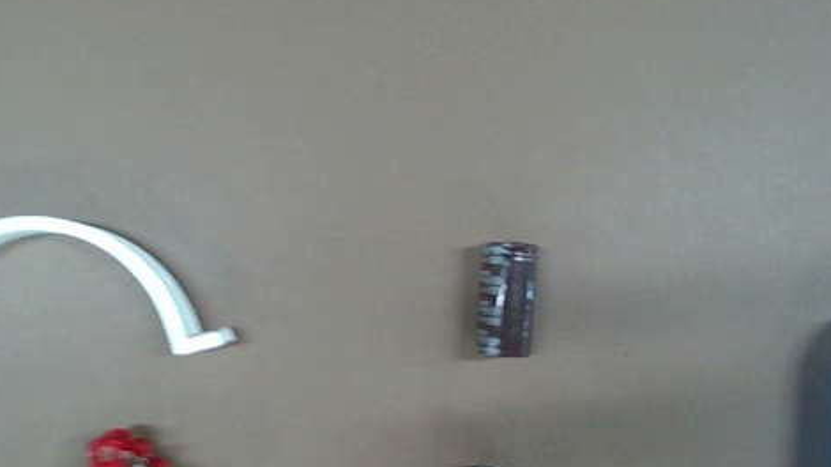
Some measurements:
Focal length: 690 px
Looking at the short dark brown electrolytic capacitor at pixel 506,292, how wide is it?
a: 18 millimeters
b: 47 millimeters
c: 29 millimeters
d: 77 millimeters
c

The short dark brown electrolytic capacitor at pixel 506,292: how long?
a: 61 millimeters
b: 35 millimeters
a

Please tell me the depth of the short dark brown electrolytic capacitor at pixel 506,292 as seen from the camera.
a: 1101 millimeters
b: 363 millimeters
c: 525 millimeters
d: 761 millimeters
b

